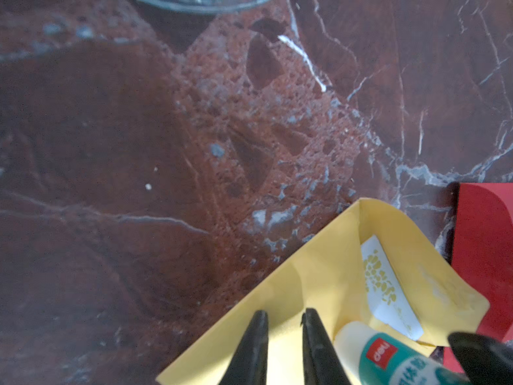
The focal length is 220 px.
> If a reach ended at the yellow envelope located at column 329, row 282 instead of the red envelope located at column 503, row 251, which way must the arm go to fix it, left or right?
right
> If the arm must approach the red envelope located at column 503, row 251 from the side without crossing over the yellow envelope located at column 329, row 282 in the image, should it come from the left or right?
right
